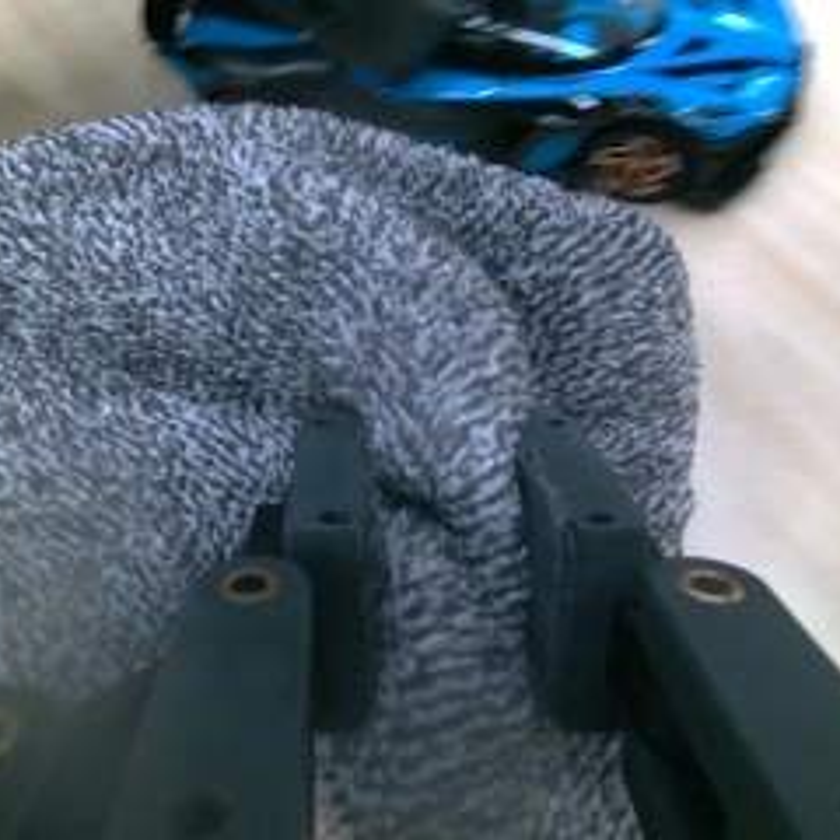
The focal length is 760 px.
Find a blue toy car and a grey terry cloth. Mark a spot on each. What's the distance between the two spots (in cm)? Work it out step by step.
Blue toy car: pixel (617, 96), depth ≈ 15.6 cm
Grey terry cloth: pixel (173, 274), depth ≈ 8.8 cm
Offset across the image ≈ 8.9 cm
Depth offset = 15.6 − 8.8 = 6.8 cm
Total distance = √(offset across the image² + depth offset²) = √(8.9² + 6.8²) = 11.2 cm
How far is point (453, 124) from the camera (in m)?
0.170
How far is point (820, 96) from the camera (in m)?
0.178
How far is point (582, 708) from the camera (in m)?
0.070
